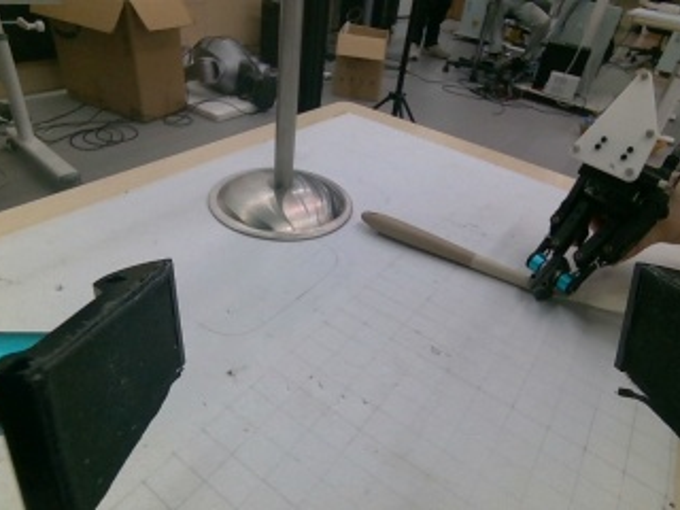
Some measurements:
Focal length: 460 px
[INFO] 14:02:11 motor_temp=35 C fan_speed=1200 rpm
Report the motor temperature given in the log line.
The motor temperature in the log line is 35 C.

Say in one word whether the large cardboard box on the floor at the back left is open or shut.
Open

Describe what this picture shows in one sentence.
A black robotic gripper with blue parts holds a long beige-brown utensil over a white table next to a shiny metal bowl with a pole standing in it, with boxes and cables on the floor behind.

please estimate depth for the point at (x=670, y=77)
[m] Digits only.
3.4

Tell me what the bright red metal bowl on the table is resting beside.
The metal bowl is silver rather than red, and it is beside a long beige-brown utensil.

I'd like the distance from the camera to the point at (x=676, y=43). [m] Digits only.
3.5

